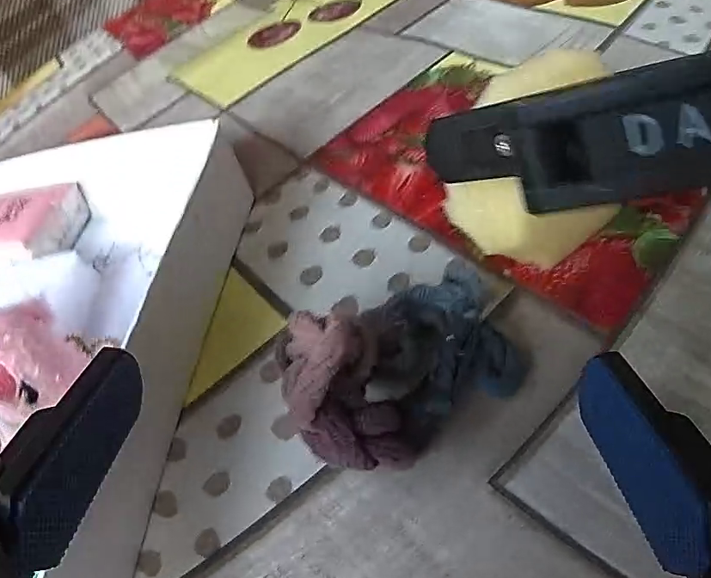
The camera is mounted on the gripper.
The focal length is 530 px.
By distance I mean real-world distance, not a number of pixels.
straight-line distance the point at x=84, y=14 to the point at x=524, y=104: 0.65m
the point at x=524, y=104 camera range: 0.08m
measured depth of the point at x=242, y=38: 0.35m
